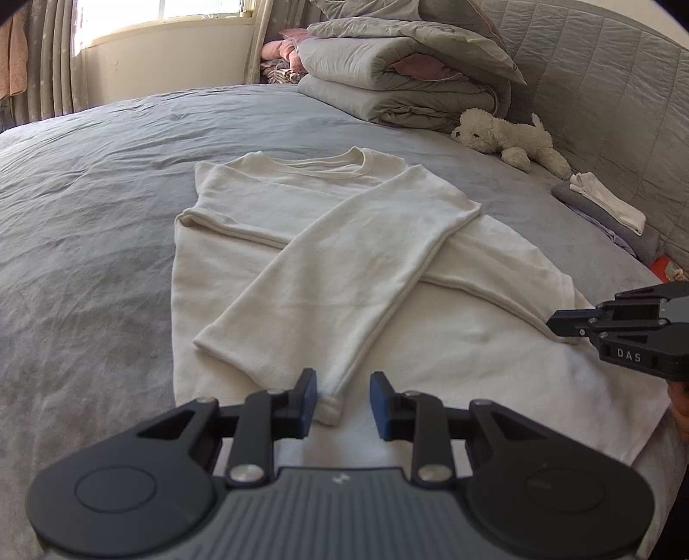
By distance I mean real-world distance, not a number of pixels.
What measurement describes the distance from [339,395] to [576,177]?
652 mm

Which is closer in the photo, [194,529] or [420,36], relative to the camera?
[194,529]

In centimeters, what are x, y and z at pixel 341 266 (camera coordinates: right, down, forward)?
(0.1, -2.7, 23.0)

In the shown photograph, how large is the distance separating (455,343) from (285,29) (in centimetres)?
244.7

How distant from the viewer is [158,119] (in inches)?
23.66

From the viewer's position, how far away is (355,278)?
22.2cm

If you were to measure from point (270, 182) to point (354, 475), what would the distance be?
337mm

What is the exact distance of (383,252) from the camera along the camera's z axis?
24.5cm

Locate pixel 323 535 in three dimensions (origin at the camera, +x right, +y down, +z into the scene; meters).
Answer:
(-0.003, 0.039, 0.044)

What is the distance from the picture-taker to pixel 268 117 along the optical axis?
25.23 inches

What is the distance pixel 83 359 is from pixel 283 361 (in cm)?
12.5

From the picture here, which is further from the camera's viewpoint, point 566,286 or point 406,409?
point 566,286

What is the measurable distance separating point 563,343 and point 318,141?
1.564 ft

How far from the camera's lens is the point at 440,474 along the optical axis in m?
0.06

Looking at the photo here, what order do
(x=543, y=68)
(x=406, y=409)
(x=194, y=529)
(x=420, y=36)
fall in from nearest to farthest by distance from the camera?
1. (x=194, y=529)
2. (x=406, y=409)
3. (x=420, y=36)
4. (x=543, y=68)

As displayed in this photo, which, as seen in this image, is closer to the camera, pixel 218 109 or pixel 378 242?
pixel 378 242

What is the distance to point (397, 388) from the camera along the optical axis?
0.17m

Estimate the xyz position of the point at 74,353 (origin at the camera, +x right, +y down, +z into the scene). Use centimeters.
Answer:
(-16.3, 3.1, 14.6)

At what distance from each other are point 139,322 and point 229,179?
0.20m

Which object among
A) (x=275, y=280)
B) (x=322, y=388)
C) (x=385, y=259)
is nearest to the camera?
(x=322, y=388)

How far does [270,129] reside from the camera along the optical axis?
1.786 ft

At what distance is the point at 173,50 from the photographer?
5.054 ft

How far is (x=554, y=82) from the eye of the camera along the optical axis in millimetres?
653
